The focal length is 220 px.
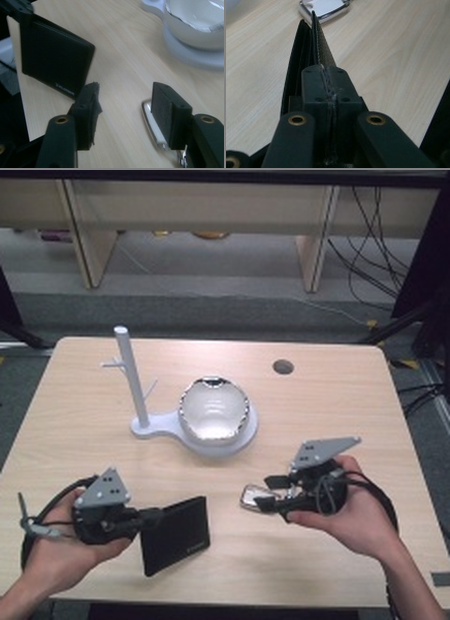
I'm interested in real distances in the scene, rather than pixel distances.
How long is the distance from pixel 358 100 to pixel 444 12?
0.31 meters

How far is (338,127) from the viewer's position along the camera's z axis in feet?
0.28

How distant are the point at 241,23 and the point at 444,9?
288 mm

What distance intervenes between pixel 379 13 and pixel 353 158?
10.34 inches

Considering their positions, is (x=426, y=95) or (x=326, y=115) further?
(x=426, y=95)

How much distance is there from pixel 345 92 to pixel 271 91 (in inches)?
5.76

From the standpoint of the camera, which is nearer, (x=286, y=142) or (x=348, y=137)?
(x=286, y=142)

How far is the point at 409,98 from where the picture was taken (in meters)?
0.25

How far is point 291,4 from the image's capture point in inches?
11.24

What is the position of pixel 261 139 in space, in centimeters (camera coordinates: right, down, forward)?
(-6.8, 4.9, 19.4)

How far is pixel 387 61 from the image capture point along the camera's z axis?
0.27 meters

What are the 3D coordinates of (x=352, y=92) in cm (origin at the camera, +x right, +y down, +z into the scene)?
(0.5, 0.3, 9.0)

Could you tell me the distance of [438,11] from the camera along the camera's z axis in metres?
0.34

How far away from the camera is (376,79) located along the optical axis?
25.5cm

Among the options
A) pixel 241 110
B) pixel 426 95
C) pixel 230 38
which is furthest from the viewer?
pixel 426 95

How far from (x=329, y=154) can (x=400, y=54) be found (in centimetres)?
21.8

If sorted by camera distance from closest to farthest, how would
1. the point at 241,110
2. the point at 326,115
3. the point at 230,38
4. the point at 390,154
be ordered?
the point at 390,154, the point at 326,115, the point at 241,110, the point at 230,38

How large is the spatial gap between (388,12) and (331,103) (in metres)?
0.27

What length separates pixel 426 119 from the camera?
244mm

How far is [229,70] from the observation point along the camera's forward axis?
0.22 meters

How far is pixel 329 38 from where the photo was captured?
0.884 feet

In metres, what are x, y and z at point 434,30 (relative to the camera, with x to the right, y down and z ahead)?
(0.128, -0.073, 0.317)
